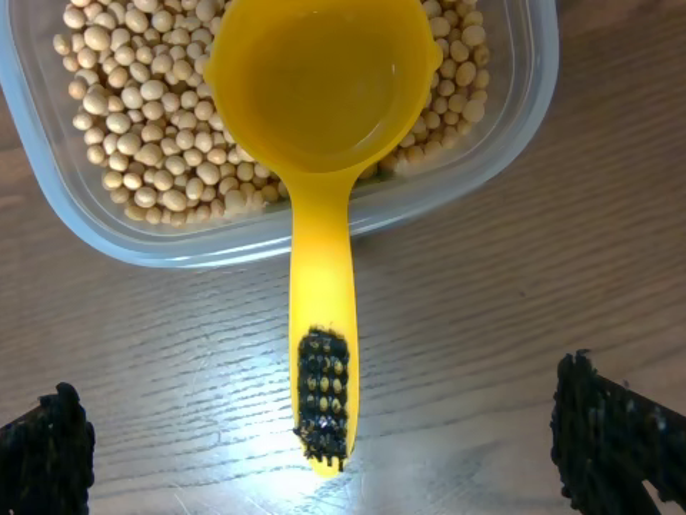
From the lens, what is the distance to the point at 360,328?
0.745 feet

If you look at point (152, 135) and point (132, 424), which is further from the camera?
point (132, 424)

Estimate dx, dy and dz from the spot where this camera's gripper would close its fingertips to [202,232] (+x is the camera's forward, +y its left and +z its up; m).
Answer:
(0.055, 0.039, 0.043)

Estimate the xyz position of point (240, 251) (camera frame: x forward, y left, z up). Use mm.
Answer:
(146, 33, 2)

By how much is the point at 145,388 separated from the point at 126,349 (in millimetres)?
22

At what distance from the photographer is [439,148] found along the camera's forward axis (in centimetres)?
15.7

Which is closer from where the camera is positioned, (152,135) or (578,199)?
(152,135)

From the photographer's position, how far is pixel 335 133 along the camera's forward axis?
146mm

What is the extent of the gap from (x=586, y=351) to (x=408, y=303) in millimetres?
92

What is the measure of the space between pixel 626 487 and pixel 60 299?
0.231 metres

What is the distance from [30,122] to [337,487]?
0.217 meters

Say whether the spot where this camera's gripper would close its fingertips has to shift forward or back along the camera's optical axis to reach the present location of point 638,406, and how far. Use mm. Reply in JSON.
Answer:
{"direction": "back", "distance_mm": 18}

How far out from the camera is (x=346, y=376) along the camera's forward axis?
14.3cm

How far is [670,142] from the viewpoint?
0.716 feet

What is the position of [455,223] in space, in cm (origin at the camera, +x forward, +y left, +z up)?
(22.0, -5.1, 1.6)

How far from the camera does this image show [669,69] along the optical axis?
0.696 feet

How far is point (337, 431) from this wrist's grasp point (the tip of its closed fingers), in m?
0.055

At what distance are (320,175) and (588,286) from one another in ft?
0.517

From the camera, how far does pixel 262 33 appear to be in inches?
5.50

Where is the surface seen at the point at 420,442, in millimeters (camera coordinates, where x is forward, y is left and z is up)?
(241, -39, -95)

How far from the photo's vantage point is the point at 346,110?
0.147 metres

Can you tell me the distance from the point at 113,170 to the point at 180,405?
13.2cm

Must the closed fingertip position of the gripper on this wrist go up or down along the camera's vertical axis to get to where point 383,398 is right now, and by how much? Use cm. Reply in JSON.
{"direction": "down", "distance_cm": 3.6}

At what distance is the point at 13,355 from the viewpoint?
0.720ft

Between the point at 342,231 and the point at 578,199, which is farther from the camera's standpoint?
the point at 578,199
